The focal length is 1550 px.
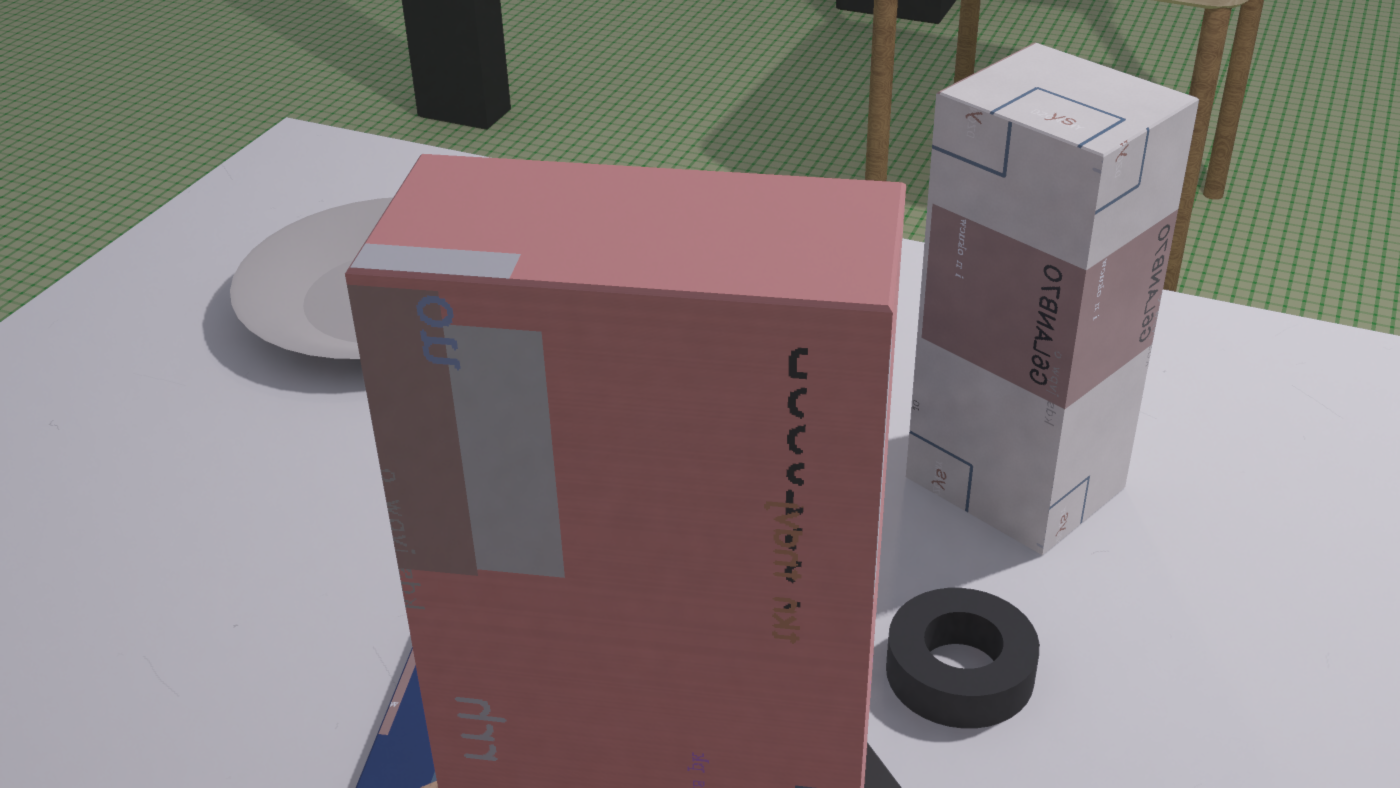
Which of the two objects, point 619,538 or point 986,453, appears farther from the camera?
point 986,453

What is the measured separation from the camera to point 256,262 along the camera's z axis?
878mm

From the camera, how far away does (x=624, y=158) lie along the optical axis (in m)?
2.337

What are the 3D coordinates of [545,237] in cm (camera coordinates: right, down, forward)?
(-2.5, -2.6, 25.5)

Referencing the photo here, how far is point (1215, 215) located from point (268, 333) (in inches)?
65.63

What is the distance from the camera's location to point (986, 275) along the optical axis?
25.47 inches

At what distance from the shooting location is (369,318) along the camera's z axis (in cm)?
25.3

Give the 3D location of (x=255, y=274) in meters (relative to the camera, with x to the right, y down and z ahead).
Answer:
(-0.250, -0.067, 0.870)

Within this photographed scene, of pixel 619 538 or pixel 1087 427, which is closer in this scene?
pixel 619 538

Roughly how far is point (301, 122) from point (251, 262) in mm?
214

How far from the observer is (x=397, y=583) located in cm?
69.1

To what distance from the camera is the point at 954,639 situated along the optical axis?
0.653 m

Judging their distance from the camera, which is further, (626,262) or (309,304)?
(309,304)

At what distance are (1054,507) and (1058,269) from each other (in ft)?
0.396

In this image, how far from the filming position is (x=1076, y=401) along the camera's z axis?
25.70 inches

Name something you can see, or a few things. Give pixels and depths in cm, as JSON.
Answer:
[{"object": "box", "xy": [1042, 286], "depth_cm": 62.7}]

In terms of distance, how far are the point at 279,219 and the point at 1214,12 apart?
1135 millimetres

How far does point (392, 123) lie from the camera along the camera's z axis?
2445mm
